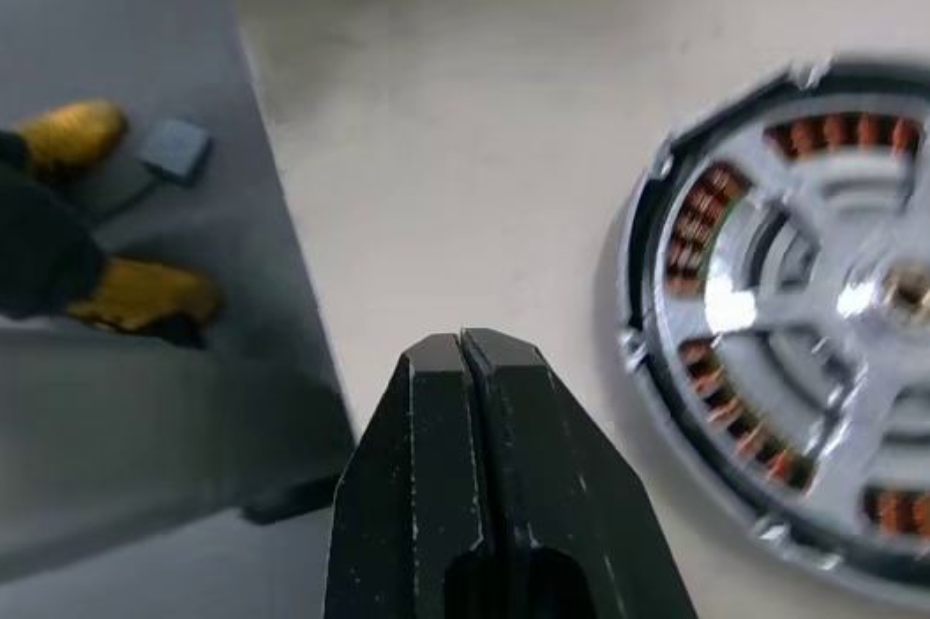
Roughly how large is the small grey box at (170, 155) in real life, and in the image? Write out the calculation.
Actual span ≈ 8.3 cm
Opposite edges: (160, 177), (187, 124)
Span in the image = √((187 - 160)² + (177 - 124)²) = 59 px
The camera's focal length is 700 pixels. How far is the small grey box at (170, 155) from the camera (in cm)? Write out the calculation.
Depth = focal length · actual span / span in the image = 700 · 8.3 / 59 = 98.5 cm
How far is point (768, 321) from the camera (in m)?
0.123
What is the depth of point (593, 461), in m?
0.070
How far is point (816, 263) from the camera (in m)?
0.127
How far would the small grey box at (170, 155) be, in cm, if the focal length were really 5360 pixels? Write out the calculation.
Depth = focal length · actual span / span in the image = 5360 · 8.3 / 59 = 754.0 cm
